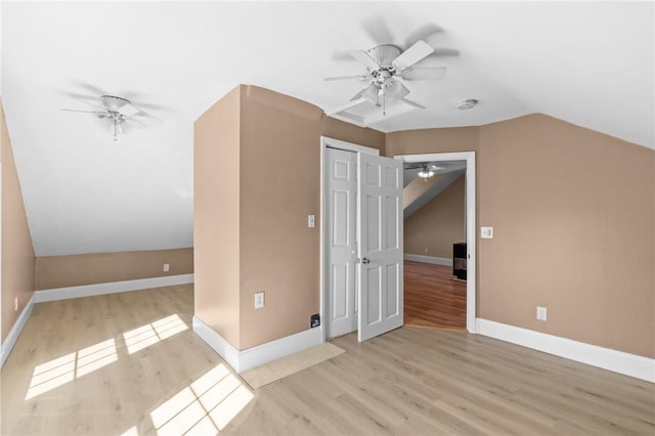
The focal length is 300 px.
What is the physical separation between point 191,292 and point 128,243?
142cm

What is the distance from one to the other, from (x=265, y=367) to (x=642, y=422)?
9.03 feet

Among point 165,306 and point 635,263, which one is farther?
point 165,306

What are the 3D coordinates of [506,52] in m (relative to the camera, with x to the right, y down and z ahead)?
(1.09, -1.01, 1.86)

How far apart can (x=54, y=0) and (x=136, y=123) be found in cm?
151

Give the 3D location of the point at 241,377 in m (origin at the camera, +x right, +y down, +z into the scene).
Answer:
(-0.73, 1.34, 2.57)

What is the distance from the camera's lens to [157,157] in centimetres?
399

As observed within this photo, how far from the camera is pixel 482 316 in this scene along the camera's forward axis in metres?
3.56

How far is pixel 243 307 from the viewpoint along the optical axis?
2682 millimetres

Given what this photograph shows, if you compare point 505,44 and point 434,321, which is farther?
point 434,321

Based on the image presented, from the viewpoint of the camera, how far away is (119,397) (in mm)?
2279

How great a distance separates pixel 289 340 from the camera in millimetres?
2975

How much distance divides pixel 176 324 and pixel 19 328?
172cm

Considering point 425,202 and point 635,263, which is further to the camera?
point 425,202

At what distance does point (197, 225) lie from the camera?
3582mm

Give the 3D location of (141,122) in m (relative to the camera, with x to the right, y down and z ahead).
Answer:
(-1.97, -1.02, 3.23)

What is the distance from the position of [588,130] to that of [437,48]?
1.99 m

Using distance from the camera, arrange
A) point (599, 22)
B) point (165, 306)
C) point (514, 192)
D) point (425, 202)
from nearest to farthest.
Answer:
point (599, 22) < point (514, 192) < point (165, 306) < point (425, 202)

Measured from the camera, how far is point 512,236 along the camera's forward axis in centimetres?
340

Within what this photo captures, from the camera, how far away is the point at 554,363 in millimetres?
2852

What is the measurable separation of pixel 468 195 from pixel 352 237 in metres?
1.52

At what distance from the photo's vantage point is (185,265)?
612cm

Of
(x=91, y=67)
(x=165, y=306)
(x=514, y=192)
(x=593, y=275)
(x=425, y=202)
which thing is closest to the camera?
(x=91, y=67)
